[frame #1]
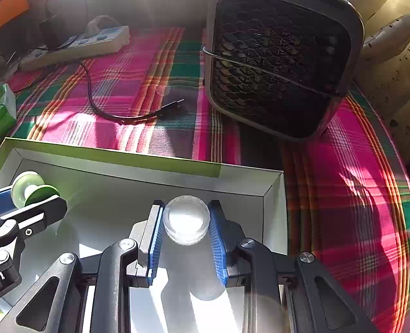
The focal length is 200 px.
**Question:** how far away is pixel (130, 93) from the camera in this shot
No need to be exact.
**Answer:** 20 centimeters

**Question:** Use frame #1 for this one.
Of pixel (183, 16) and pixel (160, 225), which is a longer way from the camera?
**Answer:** pixel (183, 16)

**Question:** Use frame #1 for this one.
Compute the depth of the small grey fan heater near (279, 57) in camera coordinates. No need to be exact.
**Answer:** 11 centimeters

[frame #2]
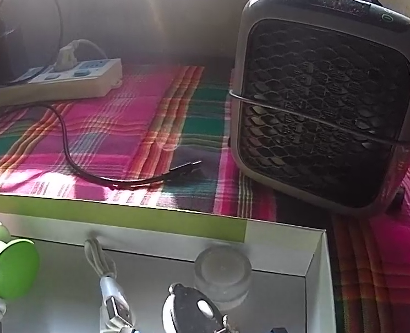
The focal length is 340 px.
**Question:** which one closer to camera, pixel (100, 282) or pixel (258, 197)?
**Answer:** pixel (100, 282)

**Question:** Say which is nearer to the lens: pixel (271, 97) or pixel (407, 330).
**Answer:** pixel (407, 330)

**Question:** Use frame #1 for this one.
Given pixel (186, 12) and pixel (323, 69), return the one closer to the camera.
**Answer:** pixel (323, 69)

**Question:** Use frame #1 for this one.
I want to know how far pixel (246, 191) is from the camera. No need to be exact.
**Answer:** 13 centimeters

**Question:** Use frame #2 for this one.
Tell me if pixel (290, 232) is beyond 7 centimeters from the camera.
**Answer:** yep

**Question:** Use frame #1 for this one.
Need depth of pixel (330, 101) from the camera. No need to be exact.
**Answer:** 11 centimeters

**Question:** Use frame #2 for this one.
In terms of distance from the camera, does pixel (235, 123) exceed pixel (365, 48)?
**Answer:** yep

